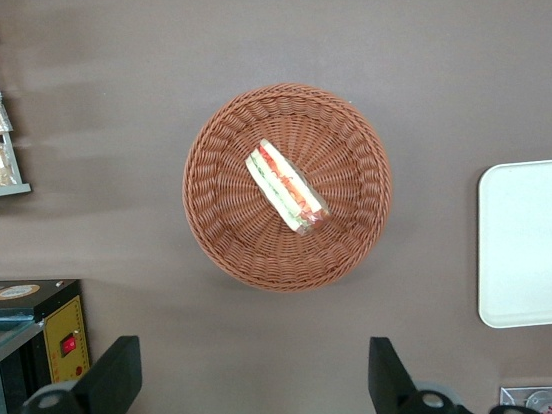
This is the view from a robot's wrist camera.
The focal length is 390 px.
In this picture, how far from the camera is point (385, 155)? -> About 529 mm.
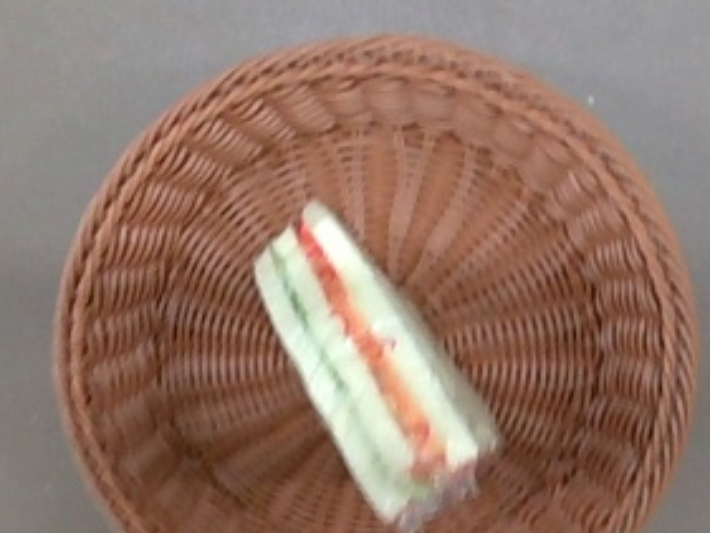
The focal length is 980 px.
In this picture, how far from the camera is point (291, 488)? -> About 500 mm.
